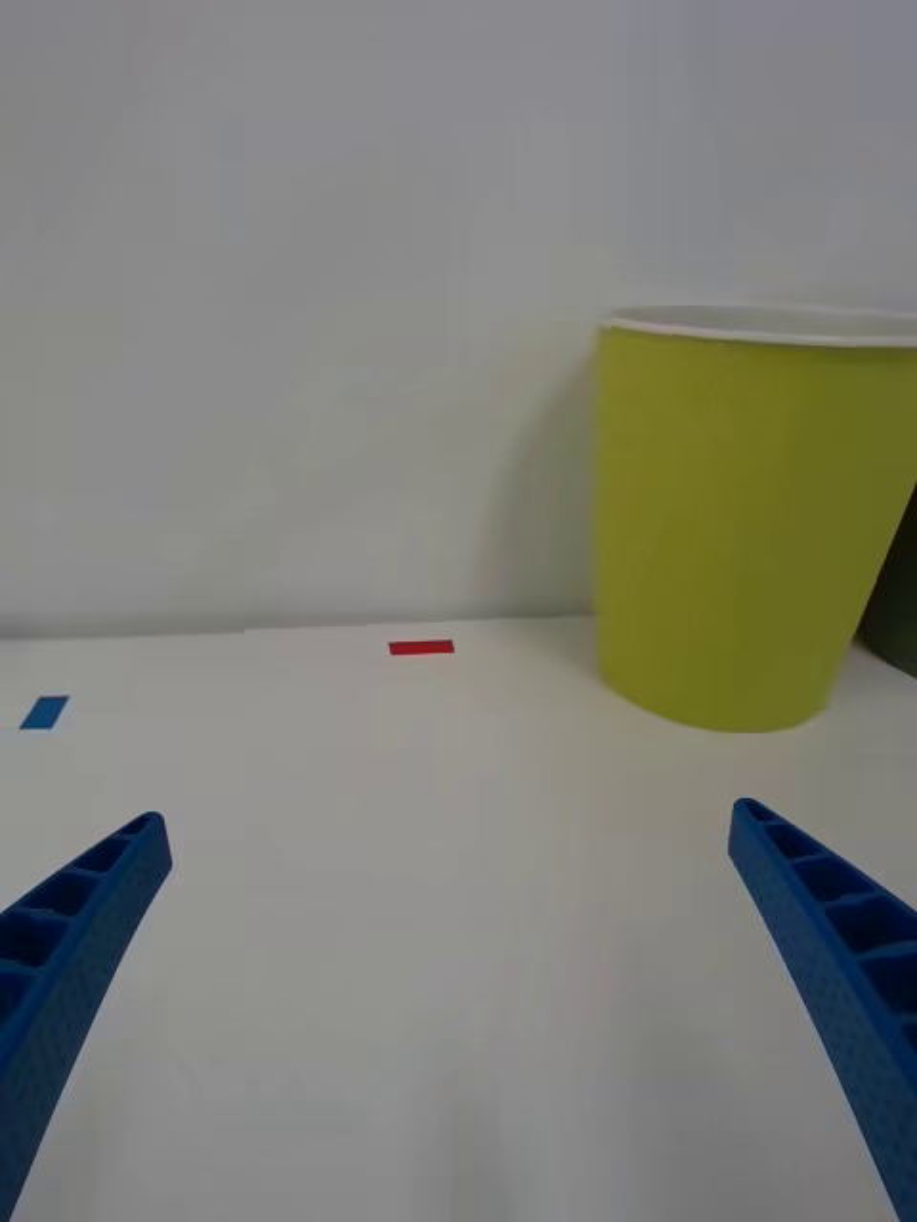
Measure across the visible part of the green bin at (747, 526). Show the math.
Actual size: about 28.0 cm
Opposite edges: (755, 312), (755, 730)
Size in pixels = 730 - 312 = 418 px
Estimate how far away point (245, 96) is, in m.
0.433
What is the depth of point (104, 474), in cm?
51.5
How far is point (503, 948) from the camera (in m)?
0.313
